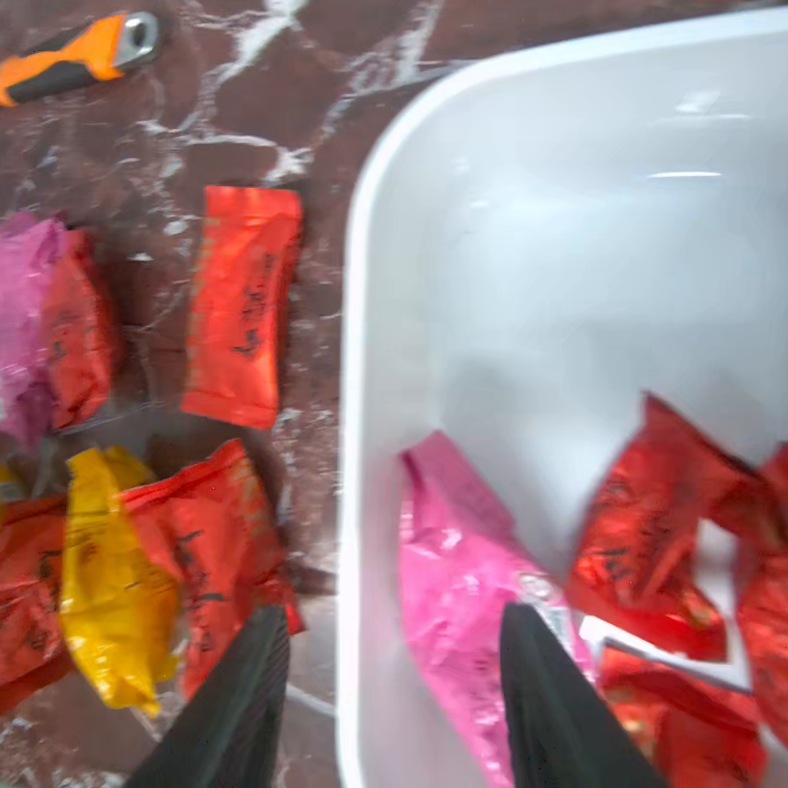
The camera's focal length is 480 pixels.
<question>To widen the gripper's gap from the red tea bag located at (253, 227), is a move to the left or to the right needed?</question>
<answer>right</answer>
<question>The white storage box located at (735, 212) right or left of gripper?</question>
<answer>right</answer>
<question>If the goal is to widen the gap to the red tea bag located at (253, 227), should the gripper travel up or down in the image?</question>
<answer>down</answer>
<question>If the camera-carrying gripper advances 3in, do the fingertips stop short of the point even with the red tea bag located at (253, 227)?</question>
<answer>yes</answer>
